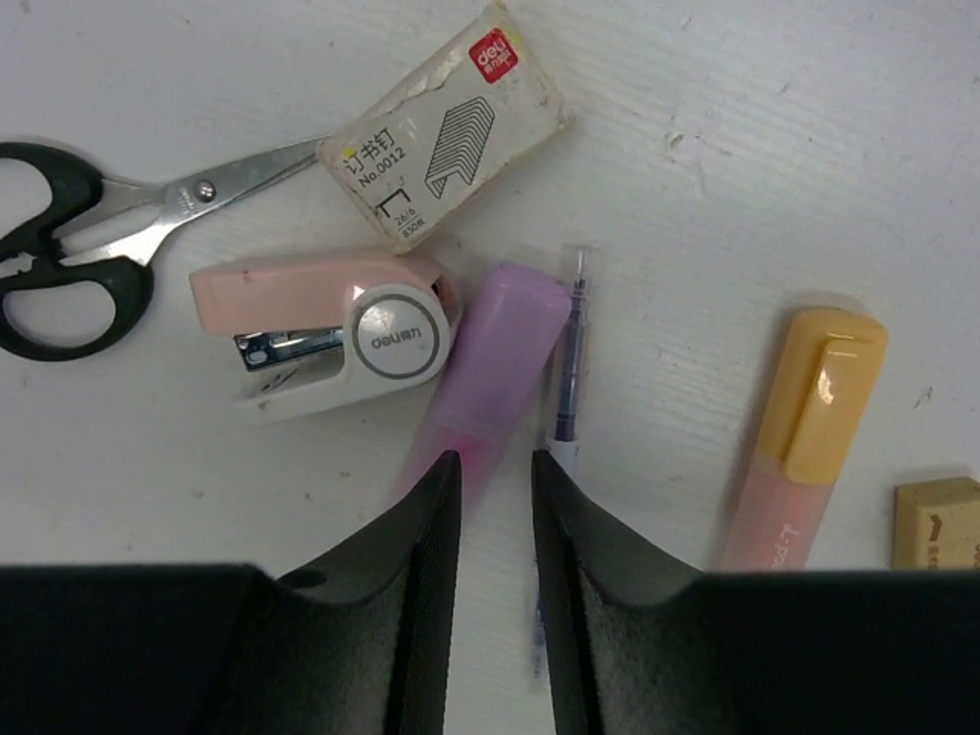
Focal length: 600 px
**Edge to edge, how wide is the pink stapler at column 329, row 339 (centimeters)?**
3.7cm.

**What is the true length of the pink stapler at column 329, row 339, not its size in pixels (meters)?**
0.057m.

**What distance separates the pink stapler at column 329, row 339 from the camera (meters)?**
0.149m.

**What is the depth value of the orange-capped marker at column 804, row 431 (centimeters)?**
15.6cm.

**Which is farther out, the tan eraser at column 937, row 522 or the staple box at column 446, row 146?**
The tan eraser.

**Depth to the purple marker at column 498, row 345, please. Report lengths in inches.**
5.9in.

